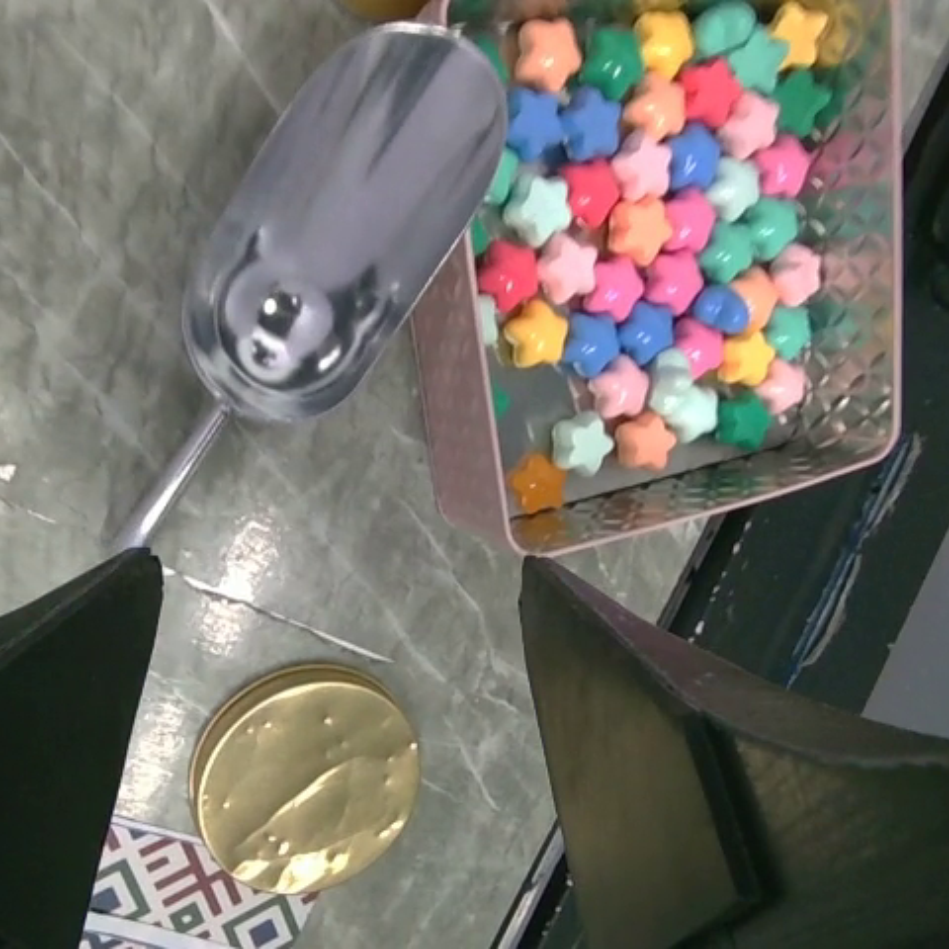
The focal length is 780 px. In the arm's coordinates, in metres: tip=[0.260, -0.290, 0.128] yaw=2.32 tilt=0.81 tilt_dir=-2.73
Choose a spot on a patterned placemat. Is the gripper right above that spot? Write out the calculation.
Patterned placemat: pixel (163, 894)
Where the gripper would land: (239, 488)
Error right in the image ≈ -0.029 m
Error up in the image ≈ -0.147 m
Image right, in the arm's axes = (cos(yaw), sin(yaw)) = (cos(2.32), sin(2.32)) = (-0.681, 0.732)
Image up, in the arm's axes = (-sin(yaw), cos(yaw)) = (-0.732, -0.681)
Move = error right × image right + error up × image up = -0.029 × (-0.681, 0.732) + (-0.147) × (-0.732, -0.681) = (0.127, 0.079) m
Target = tip + move = (0.260, -0.290) + (0.127, 0.079) = (0.387, -0.211) m
Length of the move = √(0.127² + 0.079²) = 0.150 m
Lined up (within 0.02 m)? 0.150 ≥ 0.02, so no
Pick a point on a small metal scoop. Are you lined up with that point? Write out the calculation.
Small metal scoop: pixel (360, 192)
Where the gripper would land: (239, 488)
Error right in the image ≈ 0.025 m
Error up in the image ≈ 0.085 m
Image right, in the arm's axes = (cos(yaw), sin(yaw)) = (cos(2.32), sin(2.32)) = (-0.681, 0.732)
Image up, in the arm's axes = (-sin(yaw), cos(yaw)) = (-0.732, -0.681)
Move = error right × image right + error up × image up = 0.025 × (-0.681, 0.732) + 0.085 × (-0.732, -0.681) = (-0.079, -0.040) m
Target = tip + move = (0.260, -0.290) + (-0.079, -0.040) = (0.181, -0.330) m
Length of the move = √((-0.079)² + (-0.040)²) = 0.089 m
Lined up (within 0.02 m)? 0.089 ≥ 0.02, so no
